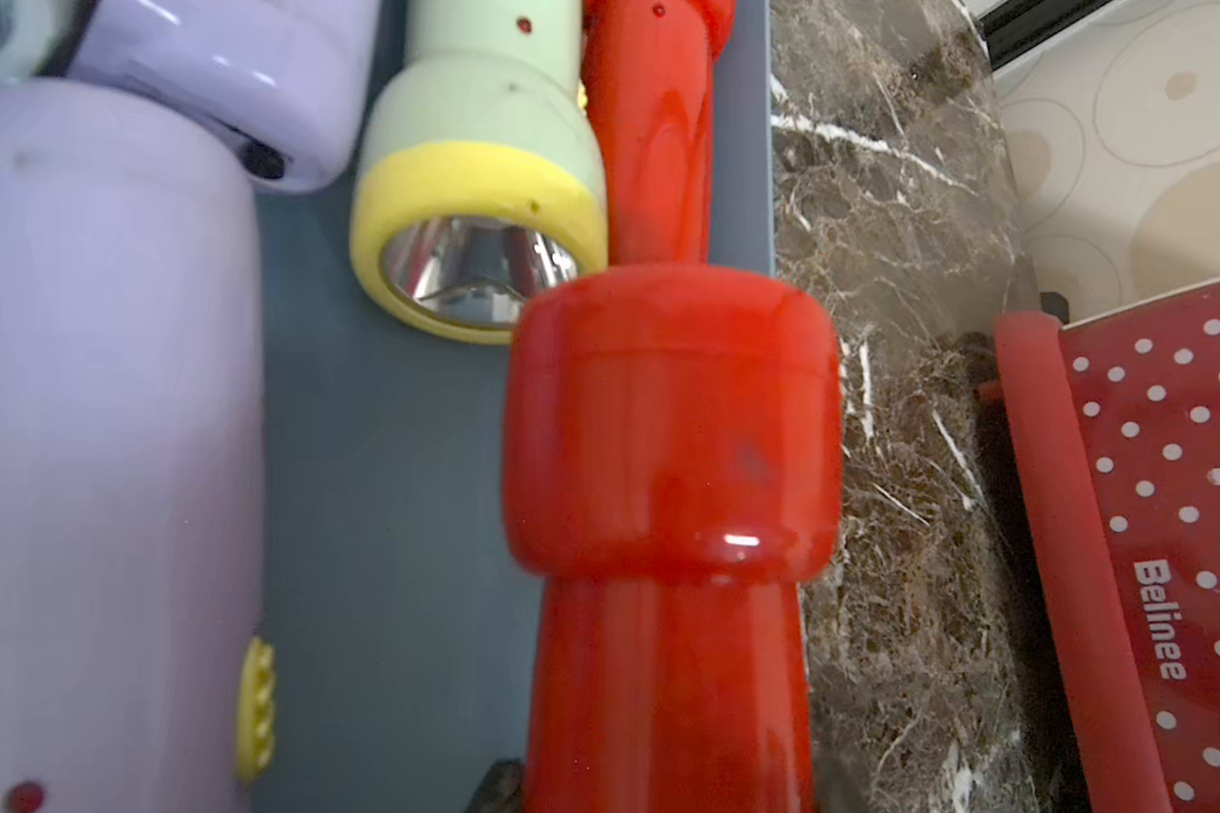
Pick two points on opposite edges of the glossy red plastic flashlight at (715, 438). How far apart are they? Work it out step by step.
Real span: about 4.0 cm
Endpoints: (505, 438), (839, 438)
Span in pixels = 839 - 505 = 334 px
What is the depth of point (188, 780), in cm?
7.4
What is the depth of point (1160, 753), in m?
0.264
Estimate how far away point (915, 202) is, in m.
0.340
